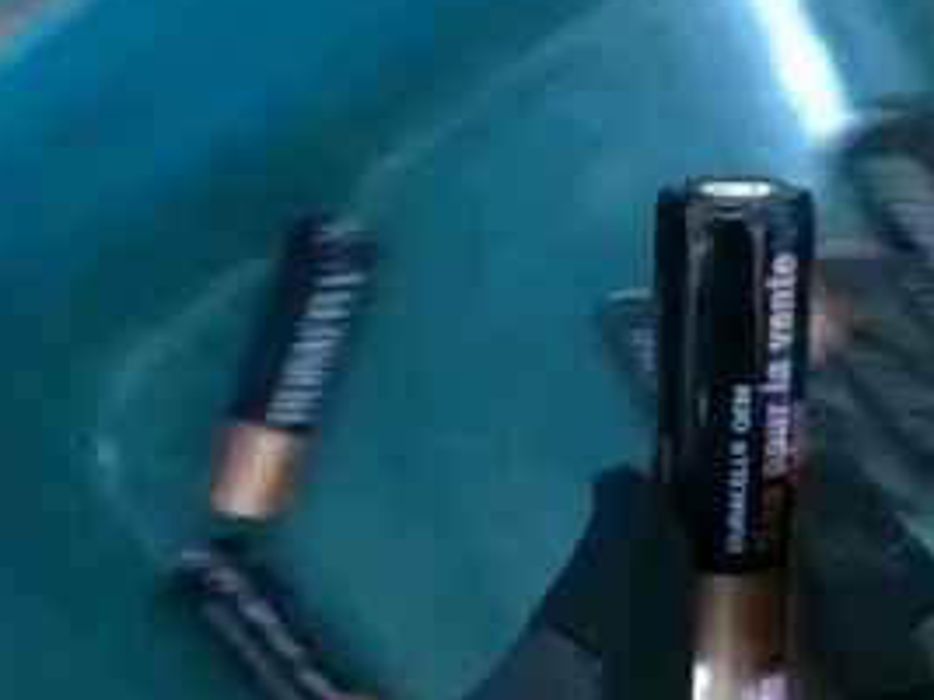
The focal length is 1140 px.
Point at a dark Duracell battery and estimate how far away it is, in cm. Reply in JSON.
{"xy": [736, 222], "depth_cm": 9.0}
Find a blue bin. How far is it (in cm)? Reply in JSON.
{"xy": [442, 33], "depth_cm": 16.1}
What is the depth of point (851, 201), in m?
0.17
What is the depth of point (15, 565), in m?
0.17
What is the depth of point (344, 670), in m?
0.19
